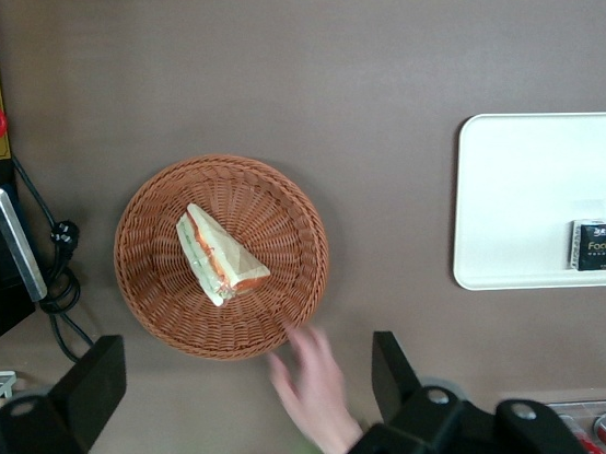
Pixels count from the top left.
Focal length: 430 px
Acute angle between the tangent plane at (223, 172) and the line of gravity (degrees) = 37
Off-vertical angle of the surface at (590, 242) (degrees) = 86
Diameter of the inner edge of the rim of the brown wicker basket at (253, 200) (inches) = 10.8
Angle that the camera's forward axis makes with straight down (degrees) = 14
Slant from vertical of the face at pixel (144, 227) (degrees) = 34
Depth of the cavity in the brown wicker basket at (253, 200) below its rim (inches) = 1.8
